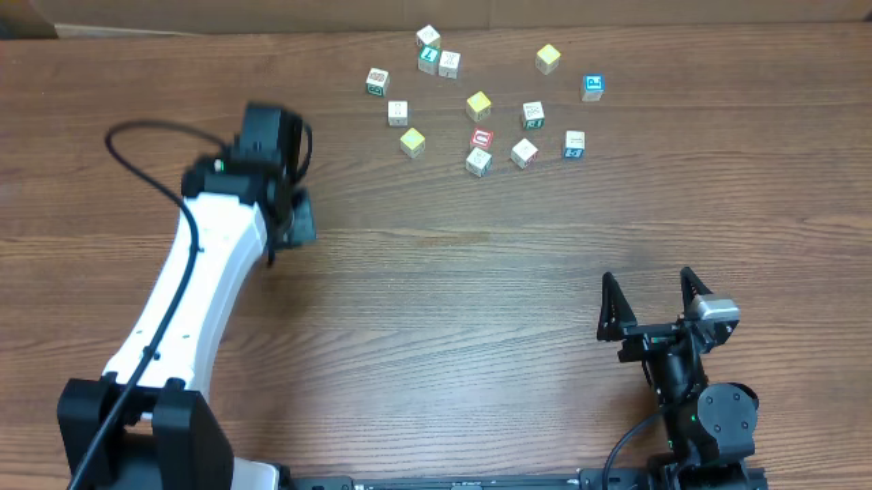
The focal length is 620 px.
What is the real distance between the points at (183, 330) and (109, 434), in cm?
9.7
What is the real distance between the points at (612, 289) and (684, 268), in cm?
10.5
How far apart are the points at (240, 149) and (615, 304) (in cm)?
43.5
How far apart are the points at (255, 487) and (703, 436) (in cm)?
44.7
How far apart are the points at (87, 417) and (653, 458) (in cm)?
58.8
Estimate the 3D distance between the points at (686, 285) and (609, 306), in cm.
10.2
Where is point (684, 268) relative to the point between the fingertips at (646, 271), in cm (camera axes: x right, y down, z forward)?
4.8, -0.3, 0.5
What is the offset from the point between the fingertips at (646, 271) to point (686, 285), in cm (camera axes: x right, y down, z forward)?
5.0, 1.7, 0.5
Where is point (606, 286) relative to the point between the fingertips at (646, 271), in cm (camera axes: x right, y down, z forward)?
-5.1, 1.7, -1.1
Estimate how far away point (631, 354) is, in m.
0.696
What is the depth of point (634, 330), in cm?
68.0
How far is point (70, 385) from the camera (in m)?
0.412
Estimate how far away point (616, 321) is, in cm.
68.4
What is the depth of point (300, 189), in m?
0.735
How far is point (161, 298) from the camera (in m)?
0.461
